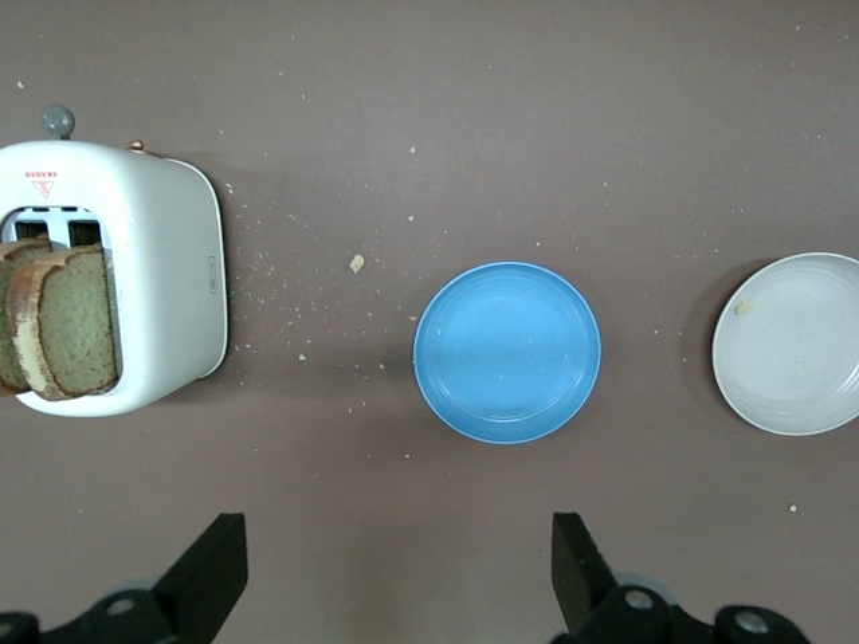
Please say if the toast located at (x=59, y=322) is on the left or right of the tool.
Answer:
left
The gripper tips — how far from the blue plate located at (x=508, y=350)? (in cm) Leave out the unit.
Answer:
41.9
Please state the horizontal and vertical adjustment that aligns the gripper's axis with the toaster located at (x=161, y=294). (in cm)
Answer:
left 21.6, up 6.6
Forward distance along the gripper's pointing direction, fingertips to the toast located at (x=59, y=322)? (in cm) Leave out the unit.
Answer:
20.2
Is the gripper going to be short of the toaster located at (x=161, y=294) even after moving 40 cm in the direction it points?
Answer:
no
